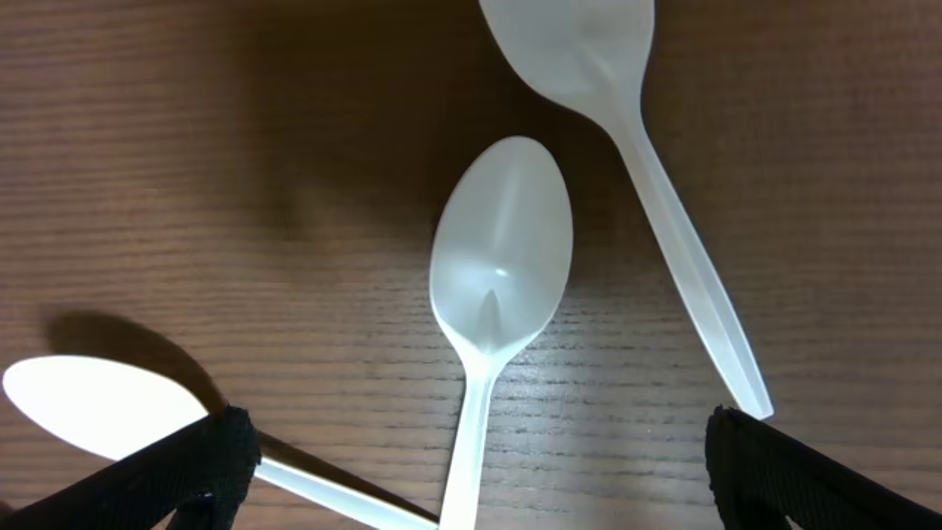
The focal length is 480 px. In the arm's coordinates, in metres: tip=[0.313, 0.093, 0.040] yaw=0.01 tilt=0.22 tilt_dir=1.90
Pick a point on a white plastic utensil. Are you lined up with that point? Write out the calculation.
White plastic utensil: at (574, 43)
Going straight down, the gripper lands at: (482, 338)
Error right in the image ≈ 0.022 m
Error up in the image ≈ 0.081 m
Image right, in the arm's axes = (cos(yaw), sin(yaw)) = (cos(0.01), sin(0.01)) = (1.000, 0.010)
Image up, in the arm's axes = (-sin(yaw), cos(yaw)) = (-0.010, 1.000)
Move = error right × image right + error up × image up = 0.022 × (1.000, 0.010) + 0.081 × (-0.010, 1.000) = (0.021, 0.081) m
New position = tip + move = (0.313, 0.093) + (0.021, 0.081) = (0.334, 0.174) m
Length of the move = √(0.021² + 0.081²) = 0.084 m
Lined up (within 0.02 m)? 0.084 ≥ 0.02, so no
